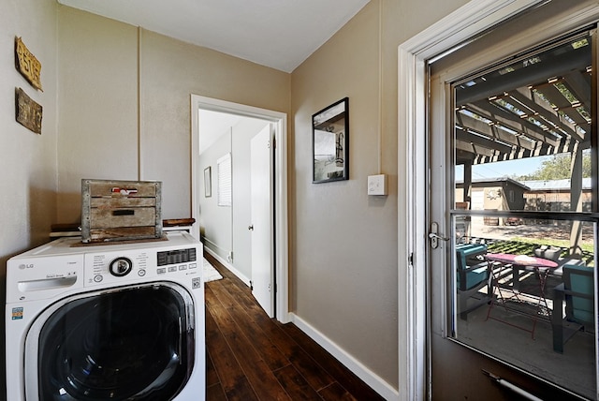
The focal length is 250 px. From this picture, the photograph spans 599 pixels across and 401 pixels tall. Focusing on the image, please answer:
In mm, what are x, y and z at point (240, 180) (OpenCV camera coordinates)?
(-905, -306, 3758)

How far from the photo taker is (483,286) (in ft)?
3.95

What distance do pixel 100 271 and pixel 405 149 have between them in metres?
1.55

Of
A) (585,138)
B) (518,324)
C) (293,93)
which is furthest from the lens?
(293,93)

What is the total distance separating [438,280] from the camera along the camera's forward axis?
1354 mm

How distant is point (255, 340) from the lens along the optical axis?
7.03ft

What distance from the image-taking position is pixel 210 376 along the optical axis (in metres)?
1.70

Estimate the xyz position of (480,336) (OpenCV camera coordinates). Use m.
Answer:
(0.89, 0.67, 1.21)

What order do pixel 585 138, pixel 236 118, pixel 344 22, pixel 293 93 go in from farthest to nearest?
pixel 236 118
pixel 293 93
pixel 344 22
pixel 585 138

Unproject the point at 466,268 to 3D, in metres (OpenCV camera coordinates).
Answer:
(0.85, 0.35, 1.26)

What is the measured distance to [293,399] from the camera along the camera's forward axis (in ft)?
4.95

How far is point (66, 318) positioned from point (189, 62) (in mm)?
1890

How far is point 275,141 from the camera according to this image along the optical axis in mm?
2502

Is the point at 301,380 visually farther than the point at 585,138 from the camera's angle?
Yes

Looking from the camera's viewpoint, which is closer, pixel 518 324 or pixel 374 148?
pixel 518 324

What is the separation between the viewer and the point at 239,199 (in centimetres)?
379

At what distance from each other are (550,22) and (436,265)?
1148mm

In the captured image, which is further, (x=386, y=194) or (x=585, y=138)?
(x=386, y=194)

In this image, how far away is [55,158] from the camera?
1577 millimetres

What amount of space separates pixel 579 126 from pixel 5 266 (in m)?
2.34

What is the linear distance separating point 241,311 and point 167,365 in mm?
1586

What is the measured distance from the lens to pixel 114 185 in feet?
4.33

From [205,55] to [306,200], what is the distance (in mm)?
1497
